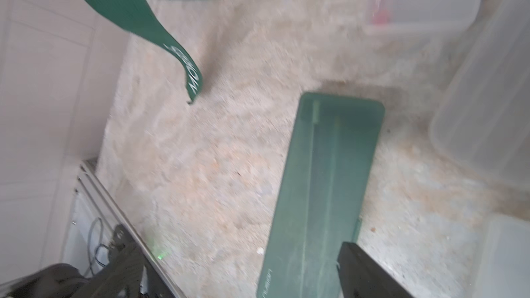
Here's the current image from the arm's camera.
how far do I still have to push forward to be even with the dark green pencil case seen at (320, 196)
88 mm.

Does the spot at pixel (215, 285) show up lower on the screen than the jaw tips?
Yes.

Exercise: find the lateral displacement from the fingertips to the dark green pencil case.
69 mm right.

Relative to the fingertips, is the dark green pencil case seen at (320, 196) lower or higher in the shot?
Higher.

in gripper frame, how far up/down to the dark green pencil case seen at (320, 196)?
58 mm down.

